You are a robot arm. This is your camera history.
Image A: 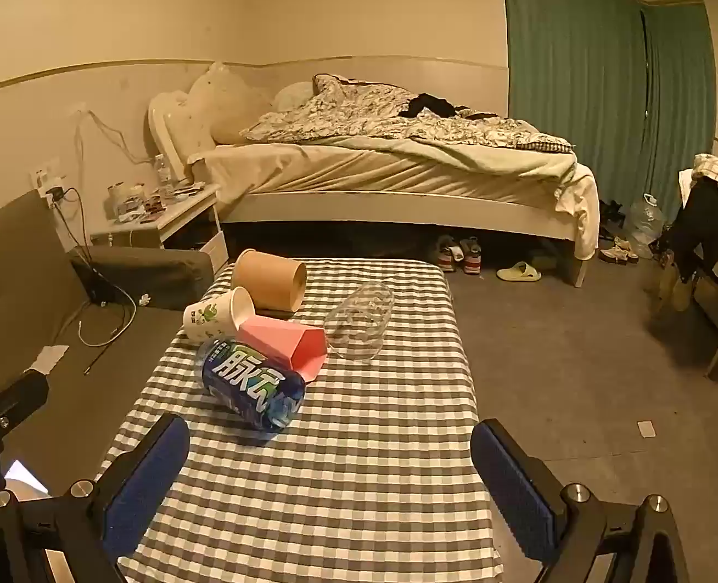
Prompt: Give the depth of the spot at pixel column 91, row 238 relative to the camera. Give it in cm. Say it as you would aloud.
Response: one hundred one centimetres

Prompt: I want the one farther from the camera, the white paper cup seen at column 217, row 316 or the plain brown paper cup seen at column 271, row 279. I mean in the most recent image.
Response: the plain brown paper cup

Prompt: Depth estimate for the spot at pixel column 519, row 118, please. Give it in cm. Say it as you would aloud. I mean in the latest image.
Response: two hundred thirty-eight centimetres

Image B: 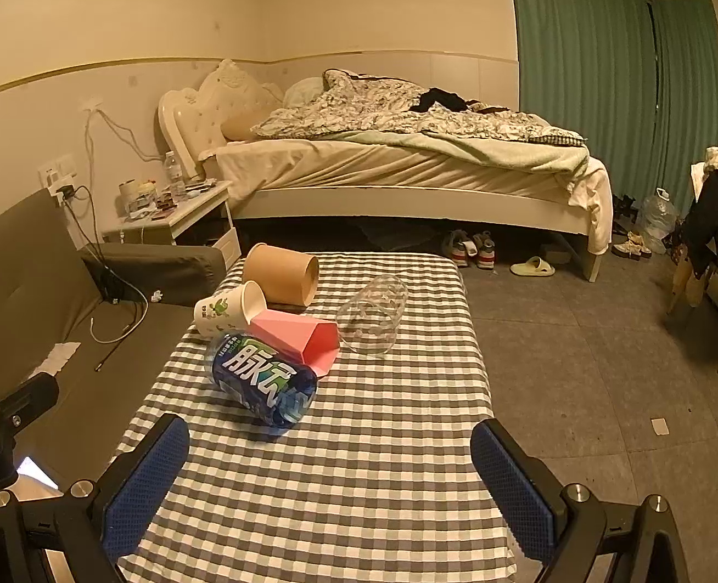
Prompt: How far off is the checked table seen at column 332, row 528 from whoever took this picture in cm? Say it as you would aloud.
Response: twenty-two centimetres

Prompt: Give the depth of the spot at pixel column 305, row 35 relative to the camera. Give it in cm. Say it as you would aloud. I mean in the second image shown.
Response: two hundred eighteen centimetres

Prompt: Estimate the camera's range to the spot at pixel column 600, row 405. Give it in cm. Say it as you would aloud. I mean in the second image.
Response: eighty-six centimetres

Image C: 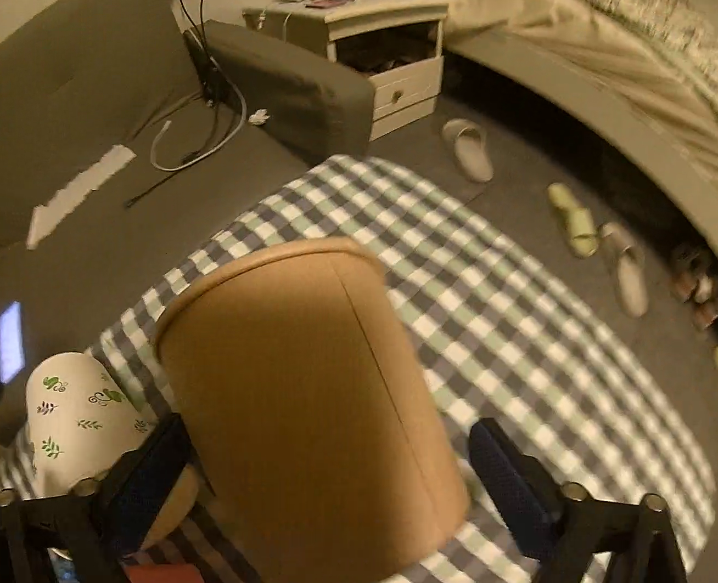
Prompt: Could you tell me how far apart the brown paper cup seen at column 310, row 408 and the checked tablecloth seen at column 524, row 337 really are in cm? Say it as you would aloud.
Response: twelve centimetres

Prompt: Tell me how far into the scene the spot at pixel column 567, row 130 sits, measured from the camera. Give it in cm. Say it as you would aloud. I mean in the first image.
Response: two hundred thirty-four centimetres

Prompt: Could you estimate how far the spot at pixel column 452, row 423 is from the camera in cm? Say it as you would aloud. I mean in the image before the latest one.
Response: thirty-one centimetres

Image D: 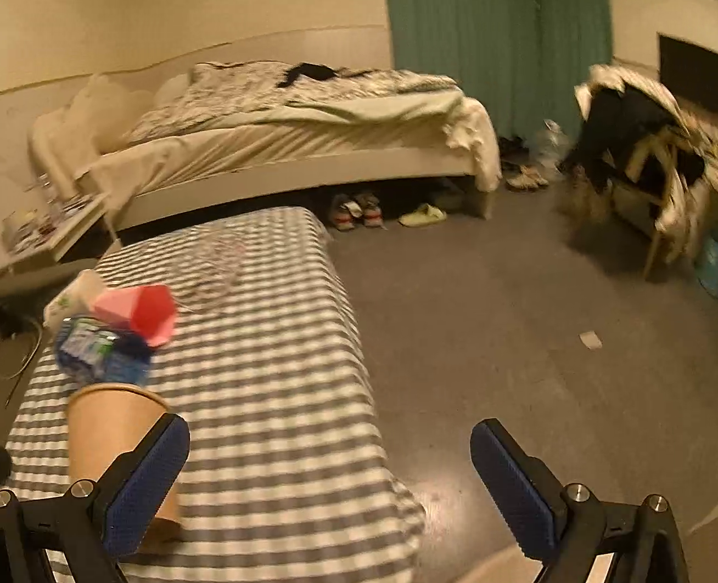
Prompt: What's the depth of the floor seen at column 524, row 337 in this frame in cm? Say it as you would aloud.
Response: ninety-nine centimetres

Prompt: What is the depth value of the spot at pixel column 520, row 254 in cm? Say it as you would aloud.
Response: one hundred thirty-eight centimetres

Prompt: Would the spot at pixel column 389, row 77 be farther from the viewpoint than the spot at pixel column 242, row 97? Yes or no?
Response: yes

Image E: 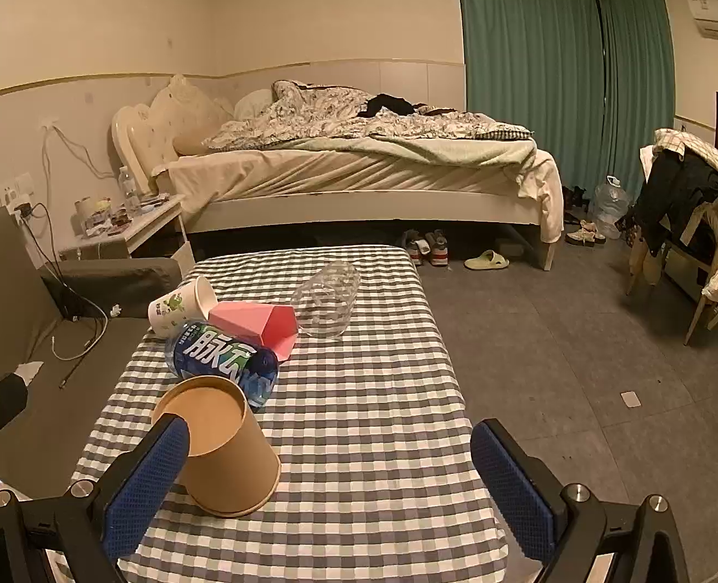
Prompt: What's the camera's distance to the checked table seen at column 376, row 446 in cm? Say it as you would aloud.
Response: twenty-seven centimetres

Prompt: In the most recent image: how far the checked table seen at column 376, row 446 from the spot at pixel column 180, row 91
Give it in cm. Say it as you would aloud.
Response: two hundred twenty-eight centimetres

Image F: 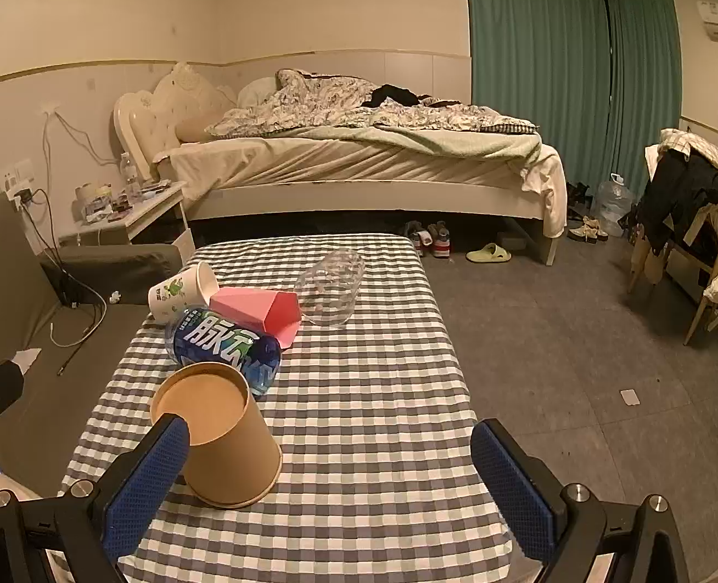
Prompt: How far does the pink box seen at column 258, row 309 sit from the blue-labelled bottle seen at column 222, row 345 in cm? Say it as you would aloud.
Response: six centimetres

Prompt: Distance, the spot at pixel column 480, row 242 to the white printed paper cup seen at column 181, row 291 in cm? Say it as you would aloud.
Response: one hundred sixty-one centimetres

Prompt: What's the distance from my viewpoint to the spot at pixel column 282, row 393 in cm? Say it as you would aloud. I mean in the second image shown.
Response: twenty-eight centimetres

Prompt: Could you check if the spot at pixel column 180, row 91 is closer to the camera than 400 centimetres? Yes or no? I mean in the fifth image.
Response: yes

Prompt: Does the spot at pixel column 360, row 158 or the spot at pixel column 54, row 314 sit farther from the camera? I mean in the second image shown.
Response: the spot at pixel column 360, row 158

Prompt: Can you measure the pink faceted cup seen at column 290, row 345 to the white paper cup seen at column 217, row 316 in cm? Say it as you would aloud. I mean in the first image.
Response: eleven centimetres

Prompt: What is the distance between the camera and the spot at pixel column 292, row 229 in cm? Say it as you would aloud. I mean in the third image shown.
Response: nineteen centimetres

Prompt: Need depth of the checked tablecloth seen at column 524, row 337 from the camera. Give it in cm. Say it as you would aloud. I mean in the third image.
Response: fifteen centimetres

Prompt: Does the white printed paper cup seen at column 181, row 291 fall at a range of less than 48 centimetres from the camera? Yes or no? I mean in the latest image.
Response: yes

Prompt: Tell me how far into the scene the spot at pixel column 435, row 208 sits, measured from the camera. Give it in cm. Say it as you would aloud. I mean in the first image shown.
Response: one hundred forty centimetres

